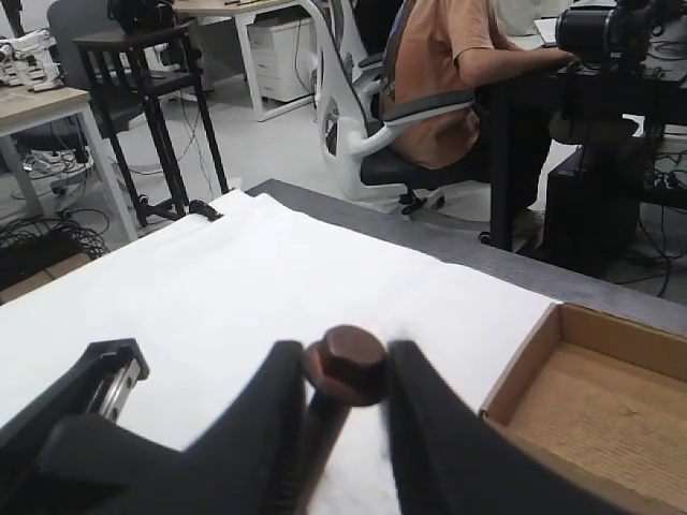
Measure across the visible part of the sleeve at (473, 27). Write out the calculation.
Physical size ~ 9.8 cm
Edge pixels: (447, 29), (488, 26)
Apparent size = sqrt((488 - 447)**2 + (29 - 26)**2) = 41 px
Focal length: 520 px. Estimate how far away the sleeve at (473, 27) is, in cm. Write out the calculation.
Depth = focal length * physical size / apparent size = 520 * 9.8 / 41 = 124.3 cm
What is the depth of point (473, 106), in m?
1.52
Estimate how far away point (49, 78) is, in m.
1.75
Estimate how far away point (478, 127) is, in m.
1.58
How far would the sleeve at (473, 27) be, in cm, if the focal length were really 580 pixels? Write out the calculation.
Depth = focal length * physical size / apparent size = 580 * 9.8 / 41 = 138.6 cm
